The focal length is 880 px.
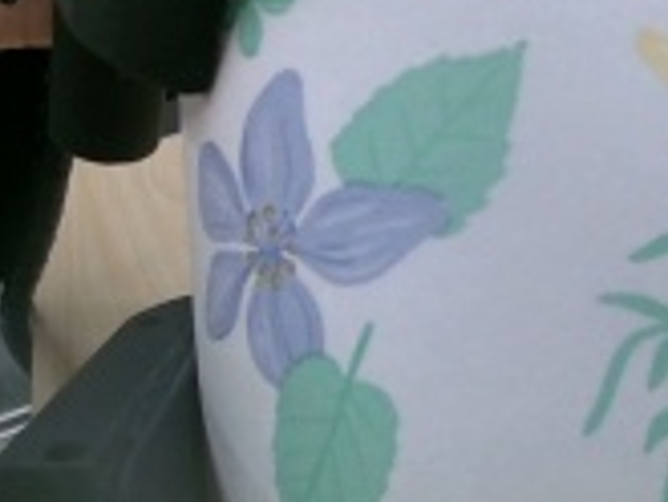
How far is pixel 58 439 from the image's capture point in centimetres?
6.9

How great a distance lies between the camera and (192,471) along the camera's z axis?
0.078 meters

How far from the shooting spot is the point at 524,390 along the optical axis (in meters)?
0.061

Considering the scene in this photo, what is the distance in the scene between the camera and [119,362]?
3.19 inches

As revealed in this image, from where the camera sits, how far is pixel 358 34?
0.063 meters

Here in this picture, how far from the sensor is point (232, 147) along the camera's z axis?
0.068 m

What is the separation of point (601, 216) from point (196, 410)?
40 mm

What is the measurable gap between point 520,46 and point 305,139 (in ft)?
0.054

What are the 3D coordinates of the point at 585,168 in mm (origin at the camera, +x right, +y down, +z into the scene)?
(18, -6, 60)

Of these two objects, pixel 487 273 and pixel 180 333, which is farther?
pixel 180 333

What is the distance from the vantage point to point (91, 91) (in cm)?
19.3

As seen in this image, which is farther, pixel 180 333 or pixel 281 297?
pixel 180 333

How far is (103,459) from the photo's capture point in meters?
0.066

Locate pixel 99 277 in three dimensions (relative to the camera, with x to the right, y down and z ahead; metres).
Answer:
(-0.093, 0.011, 0.372)

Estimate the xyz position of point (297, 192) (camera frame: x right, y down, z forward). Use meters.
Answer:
(-0.002, -0.004, 0.065)

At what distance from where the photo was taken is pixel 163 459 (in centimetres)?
7.2

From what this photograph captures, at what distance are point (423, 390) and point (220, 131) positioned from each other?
25 millimetres
